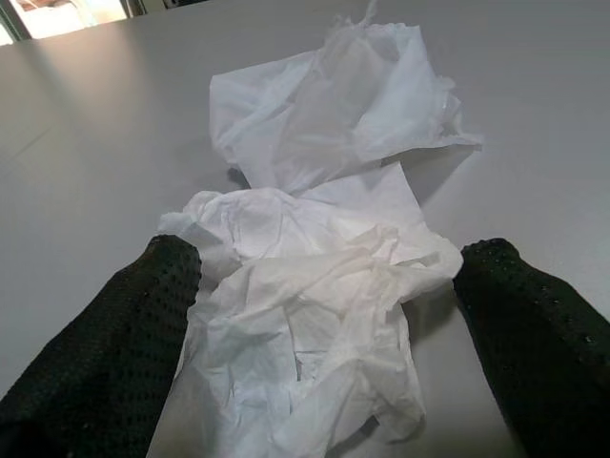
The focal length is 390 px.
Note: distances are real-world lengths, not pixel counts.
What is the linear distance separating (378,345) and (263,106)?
9.9 cm

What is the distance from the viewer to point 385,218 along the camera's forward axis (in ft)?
0.34

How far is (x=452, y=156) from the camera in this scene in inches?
5.31

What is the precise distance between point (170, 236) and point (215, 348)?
29 millimetres

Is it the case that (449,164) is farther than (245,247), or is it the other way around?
(449,164)

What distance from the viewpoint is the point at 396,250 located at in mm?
92

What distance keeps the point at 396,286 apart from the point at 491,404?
1.19 inches

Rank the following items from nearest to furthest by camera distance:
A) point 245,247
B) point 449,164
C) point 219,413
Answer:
point 219,413, point 245,247, point 449,164

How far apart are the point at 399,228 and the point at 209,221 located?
53 millimetres

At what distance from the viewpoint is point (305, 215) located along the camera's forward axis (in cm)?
10.9

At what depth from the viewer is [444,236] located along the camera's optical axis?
11.4 cm

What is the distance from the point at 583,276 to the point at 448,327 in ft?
0.13

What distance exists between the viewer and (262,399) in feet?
0.26

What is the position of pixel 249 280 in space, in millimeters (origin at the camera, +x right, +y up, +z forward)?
(-13, -13, 88)

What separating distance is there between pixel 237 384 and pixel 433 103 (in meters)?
0.10

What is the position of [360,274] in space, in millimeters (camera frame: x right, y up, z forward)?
(12, -11, 84)

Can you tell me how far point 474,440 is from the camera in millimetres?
75

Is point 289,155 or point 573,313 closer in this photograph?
point 573,313

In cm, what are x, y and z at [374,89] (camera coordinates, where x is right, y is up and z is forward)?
(2.2, 4.4, 12.4)

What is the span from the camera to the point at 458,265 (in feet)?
0.28

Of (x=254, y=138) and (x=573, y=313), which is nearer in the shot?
(x=573, y=313)

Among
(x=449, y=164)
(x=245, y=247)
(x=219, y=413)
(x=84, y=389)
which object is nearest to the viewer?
(x=84, y=389)

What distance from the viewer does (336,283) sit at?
8.2 cm
